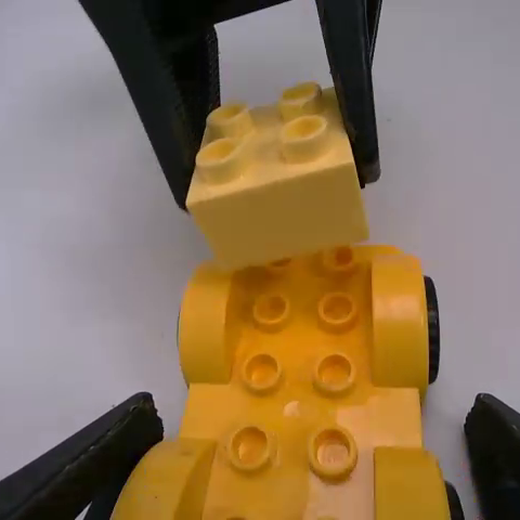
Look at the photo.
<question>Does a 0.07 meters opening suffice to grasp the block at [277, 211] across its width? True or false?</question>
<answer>true</answer>
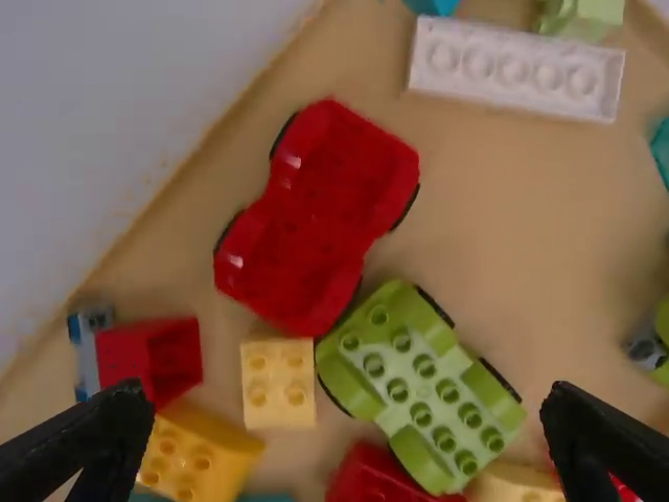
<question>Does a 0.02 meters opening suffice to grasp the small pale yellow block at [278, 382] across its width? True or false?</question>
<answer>false</answer>
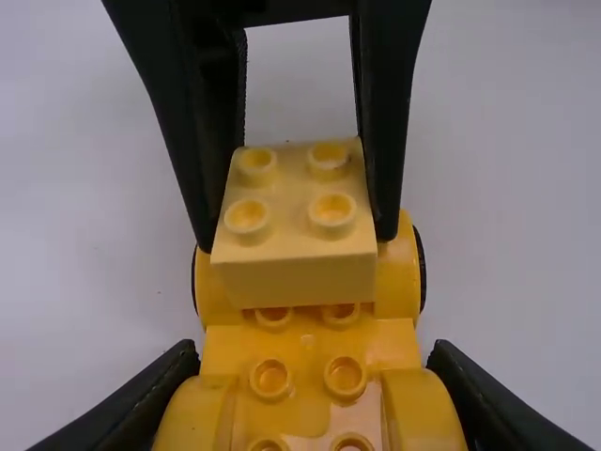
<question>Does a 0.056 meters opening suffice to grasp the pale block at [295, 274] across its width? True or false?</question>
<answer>true</answer>
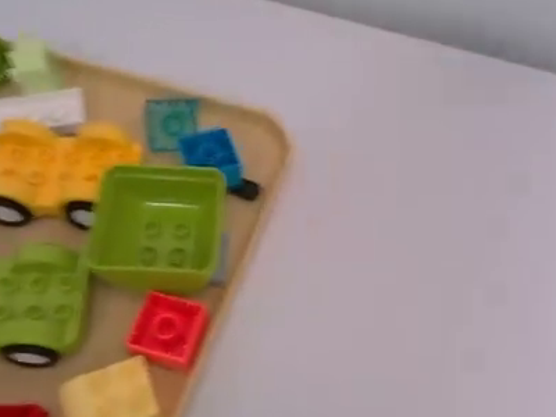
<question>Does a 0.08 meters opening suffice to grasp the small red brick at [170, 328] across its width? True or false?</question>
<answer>true</answer>
